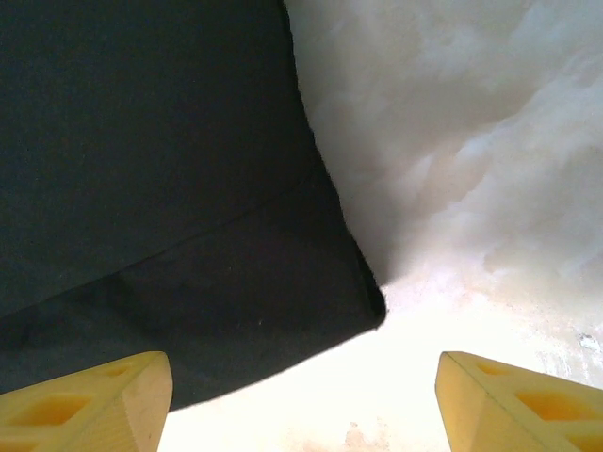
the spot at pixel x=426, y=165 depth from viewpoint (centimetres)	12.4
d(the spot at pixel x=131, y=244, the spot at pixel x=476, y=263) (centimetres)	14.6
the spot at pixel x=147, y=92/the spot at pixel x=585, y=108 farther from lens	spot at pixel x=147, y=92
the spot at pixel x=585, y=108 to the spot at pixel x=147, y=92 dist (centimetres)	15.2
